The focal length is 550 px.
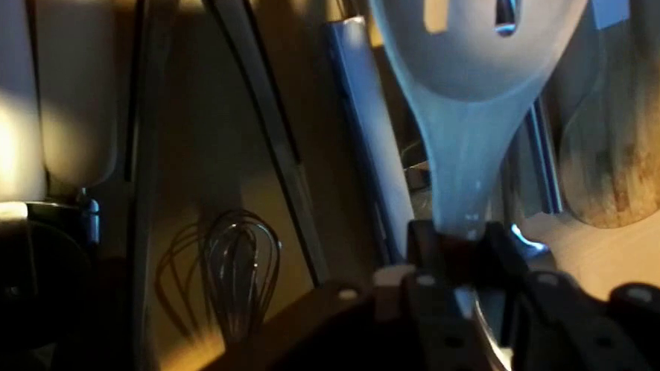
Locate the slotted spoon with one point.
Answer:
[470,85]

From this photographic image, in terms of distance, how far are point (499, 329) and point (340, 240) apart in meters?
0.16

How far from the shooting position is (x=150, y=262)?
272 mm

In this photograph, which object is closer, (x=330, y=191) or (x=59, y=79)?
(x=59, y=79)

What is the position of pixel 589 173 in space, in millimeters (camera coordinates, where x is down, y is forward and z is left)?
(-7, 325, -157)

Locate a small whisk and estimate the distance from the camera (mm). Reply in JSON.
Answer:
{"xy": [243, 259], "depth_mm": 284}

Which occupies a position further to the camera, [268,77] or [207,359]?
[207,359]

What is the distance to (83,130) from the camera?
24.3 cm

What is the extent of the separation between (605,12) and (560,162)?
8.6 centimetres

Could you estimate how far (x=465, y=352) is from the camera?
0.09m

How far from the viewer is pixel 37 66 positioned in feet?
0.78

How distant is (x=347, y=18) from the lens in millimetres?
259

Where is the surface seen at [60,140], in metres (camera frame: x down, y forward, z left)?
(-0.019, 0.242, 0.116)

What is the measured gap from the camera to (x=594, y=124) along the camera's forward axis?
0.32m

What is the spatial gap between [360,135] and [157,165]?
0.10 m

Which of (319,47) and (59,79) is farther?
(319,47)

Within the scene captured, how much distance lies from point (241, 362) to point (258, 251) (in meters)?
0.19

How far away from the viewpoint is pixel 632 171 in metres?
0.33

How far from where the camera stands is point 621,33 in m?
0.30
